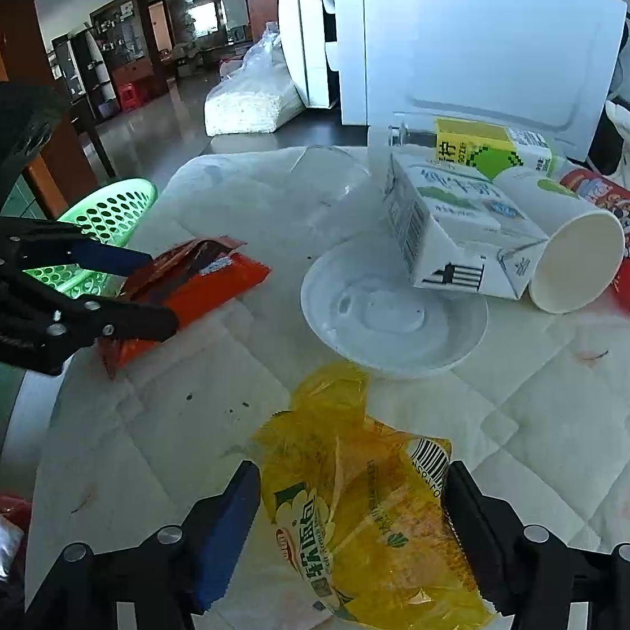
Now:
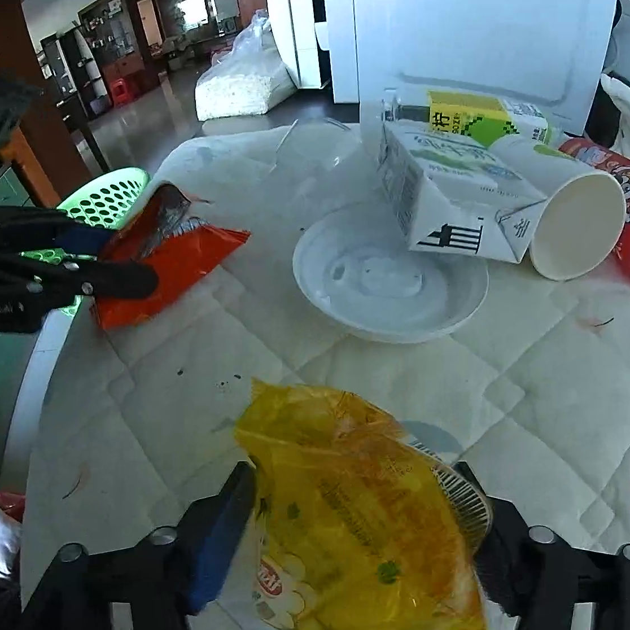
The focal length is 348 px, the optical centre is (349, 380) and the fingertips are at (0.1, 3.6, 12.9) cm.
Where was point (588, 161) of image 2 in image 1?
[589, 195]
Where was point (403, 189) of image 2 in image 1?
[410, 226]
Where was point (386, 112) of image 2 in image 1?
[394, 138]
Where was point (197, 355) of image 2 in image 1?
[206, 382]
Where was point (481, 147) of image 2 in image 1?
[486, 180]
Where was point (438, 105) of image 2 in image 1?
[445, 134]
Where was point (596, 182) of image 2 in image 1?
[596, 222]
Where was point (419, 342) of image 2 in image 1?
[420, 378]
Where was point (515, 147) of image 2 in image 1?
[519, 180]
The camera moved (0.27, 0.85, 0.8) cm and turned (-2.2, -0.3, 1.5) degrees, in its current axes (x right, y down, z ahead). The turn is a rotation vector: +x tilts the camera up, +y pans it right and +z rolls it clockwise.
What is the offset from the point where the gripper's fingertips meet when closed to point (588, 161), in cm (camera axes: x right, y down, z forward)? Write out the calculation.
Match in image 1: (589, 195)
Lens distortion: too large to triangulate
Depth by eye ≈ 16.1 cm
Right of the camera ≈ 16.5 cm
Down from the camera ≈ -15.1 cm
Offset = (right, down, depth) - fingertips = (16.5, -15.1, 16.1) - (0.1, 3.6, 12.9) = (16.4, -18.7, 3.2) cm
Would closing now pinch that exact spot? no
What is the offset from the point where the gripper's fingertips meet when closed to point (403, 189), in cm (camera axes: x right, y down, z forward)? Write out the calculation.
Match in image 1: (410, 226)
Lens distortion: too large to triangulate
Depth by eye ≈ 14.5 cm
Right of the camera ≈ 2.6 cm
Down from the camera ≈ -9.0 cm
Offset = (right, down, depth) - fingertips = (2.6, -9.0, 14.5) - (0.1, 3.6, 12.9) = (2.5, -12.6, 1.6) cm
Would closing now pinch that exact spot? no
